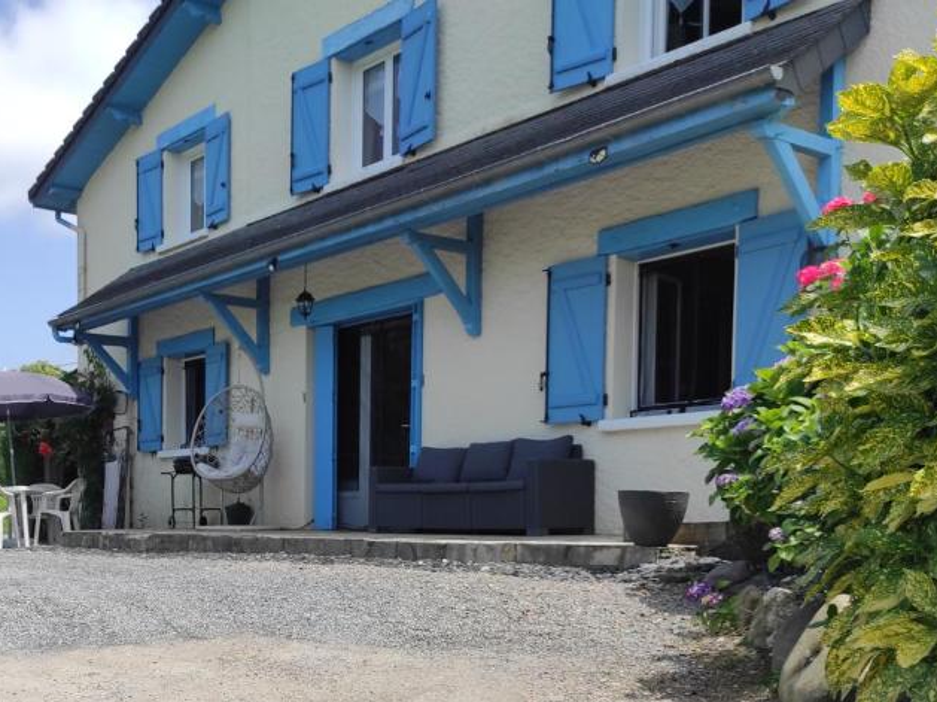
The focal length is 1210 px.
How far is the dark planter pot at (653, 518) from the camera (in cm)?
612.5
